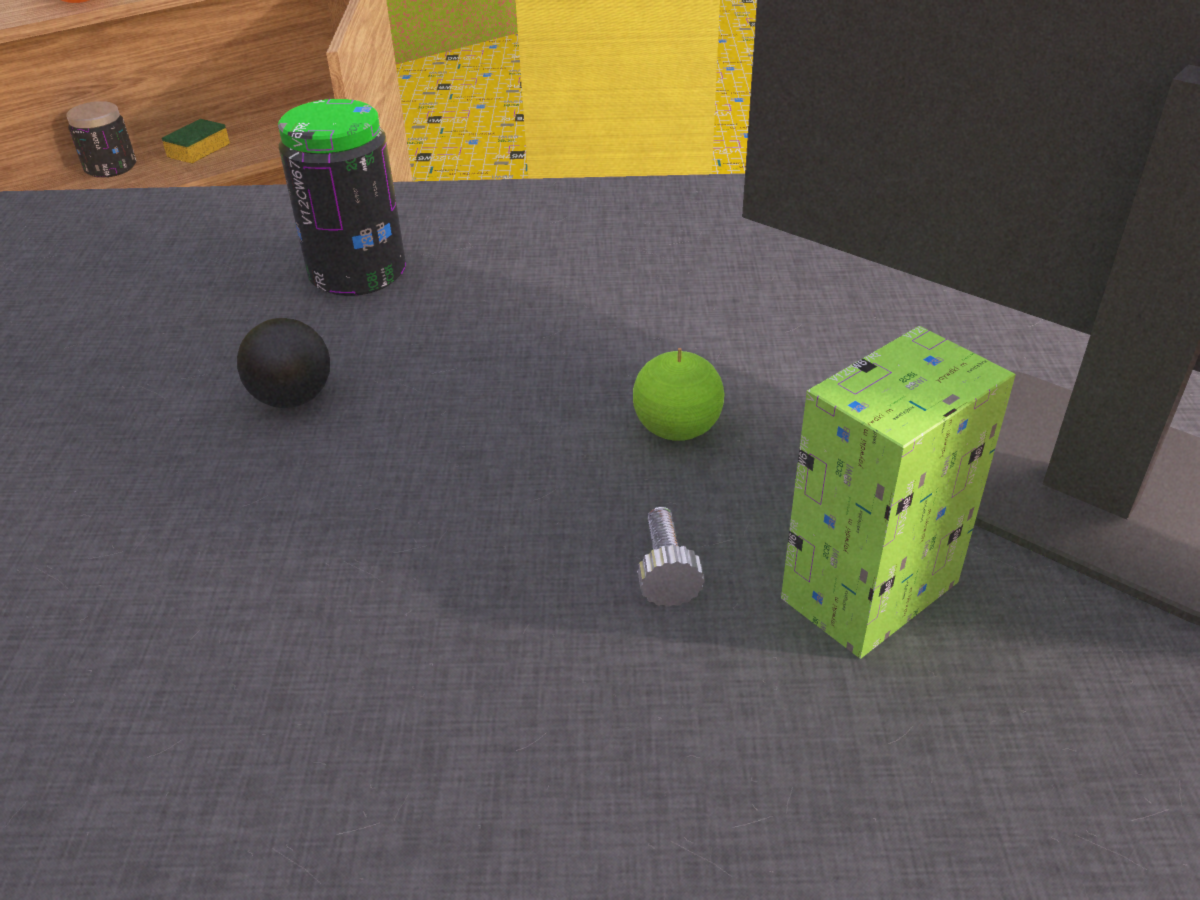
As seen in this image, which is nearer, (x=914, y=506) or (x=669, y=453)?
(x=914, y=506)

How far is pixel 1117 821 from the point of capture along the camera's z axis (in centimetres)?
52.7

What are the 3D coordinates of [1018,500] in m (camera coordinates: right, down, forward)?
(0.272, 0.033, 0.693)

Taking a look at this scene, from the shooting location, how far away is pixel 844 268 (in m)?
0.944

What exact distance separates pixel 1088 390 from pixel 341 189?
0.575 meters

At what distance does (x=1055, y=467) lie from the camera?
2.267 ft

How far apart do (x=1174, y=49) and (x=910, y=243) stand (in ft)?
0.638

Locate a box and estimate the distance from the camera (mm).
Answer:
[890, 484], 526 mm

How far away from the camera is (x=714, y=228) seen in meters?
1.007

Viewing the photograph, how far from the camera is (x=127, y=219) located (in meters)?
1.049

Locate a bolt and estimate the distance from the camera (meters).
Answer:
(668, 564), 0.619 meters

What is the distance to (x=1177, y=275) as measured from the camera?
57.9cm

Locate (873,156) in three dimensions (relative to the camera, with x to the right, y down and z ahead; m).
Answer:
(0.177, -0.190, 0.691)

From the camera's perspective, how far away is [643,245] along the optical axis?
38.77 inches

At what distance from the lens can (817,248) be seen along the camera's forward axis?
38.30 inches

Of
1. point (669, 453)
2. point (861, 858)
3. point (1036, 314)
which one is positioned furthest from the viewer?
point (669, 453)

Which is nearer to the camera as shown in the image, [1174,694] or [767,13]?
[1174,694]

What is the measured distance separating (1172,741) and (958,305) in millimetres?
431

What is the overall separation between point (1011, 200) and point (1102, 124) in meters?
0.069
